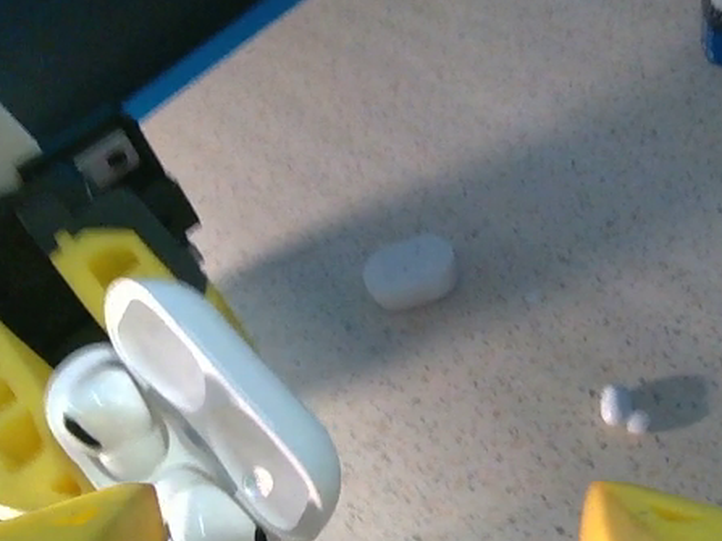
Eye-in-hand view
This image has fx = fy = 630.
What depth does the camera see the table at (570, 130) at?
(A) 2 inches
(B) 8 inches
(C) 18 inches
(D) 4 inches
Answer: C
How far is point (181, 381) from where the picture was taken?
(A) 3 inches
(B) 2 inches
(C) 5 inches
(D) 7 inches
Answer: C
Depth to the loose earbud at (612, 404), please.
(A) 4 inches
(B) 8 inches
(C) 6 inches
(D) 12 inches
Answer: D
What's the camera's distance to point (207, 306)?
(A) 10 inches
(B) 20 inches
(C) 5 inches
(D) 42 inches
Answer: C
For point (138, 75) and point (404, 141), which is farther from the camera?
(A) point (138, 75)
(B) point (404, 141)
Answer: A
